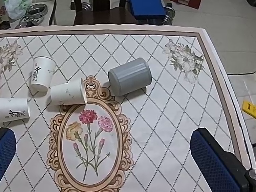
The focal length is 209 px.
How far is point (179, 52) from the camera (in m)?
0.714
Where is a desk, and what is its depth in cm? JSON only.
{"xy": [172, 110], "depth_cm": 57.2}
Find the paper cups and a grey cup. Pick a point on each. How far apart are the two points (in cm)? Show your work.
Paper cups: pixel (68, 91), depth ≈ 54.2 cm
Grey cup: pixel (129, 81), depth ≈ 55.5 cm
Offset in the image plane ≈ 16.3 cm
Depth offset = 55.5 - 54.2 = 1.3 cm
Distance = √(offset in the image plane² + depth offset²) = √(16.3² + 1.3²) = 16.4 cm
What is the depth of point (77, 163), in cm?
48.1
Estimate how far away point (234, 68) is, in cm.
159.8
